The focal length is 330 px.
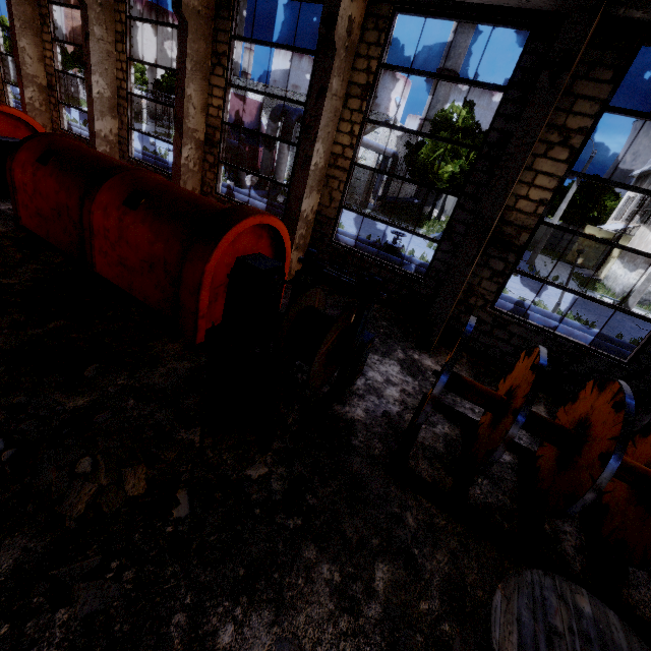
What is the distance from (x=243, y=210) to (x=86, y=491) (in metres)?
4.40

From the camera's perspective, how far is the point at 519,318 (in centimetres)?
745

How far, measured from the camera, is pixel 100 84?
11.0m

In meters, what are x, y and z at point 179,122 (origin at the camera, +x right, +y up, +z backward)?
(-4.25, 5.91, -9.48)

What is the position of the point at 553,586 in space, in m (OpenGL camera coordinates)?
(2.10, -2.40, -2.99)

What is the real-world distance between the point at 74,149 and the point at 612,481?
11.8 meters

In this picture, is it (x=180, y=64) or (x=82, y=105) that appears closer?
(x=180, y=64)

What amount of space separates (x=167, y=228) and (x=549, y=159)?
7315 mm

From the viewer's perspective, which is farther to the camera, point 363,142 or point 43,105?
point 363,142

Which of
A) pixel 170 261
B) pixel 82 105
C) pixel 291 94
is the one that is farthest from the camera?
pixel 82 105

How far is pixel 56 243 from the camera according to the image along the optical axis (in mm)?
7391

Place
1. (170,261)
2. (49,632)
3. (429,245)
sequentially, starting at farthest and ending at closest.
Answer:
1. (429,245)
2. (170,261)
3. (49,632)

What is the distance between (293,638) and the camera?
2736mm

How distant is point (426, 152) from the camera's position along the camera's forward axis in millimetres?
26953

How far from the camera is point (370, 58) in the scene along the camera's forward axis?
731cm

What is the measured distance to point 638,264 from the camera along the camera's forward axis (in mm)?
23797

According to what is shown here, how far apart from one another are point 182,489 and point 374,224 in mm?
24138

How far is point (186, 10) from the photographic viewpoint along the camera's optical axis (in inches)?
324

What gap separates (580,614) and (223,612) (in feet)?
10.2

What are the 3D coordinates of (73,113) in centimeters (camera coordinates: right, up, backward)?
(-2811, 2368, -3634)

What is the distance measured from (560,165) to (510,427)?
551 cm

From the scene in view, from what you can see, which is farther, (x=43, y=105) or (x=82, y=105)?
(x=82, y=105)

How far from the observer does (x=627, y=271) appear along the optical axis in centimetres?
2514
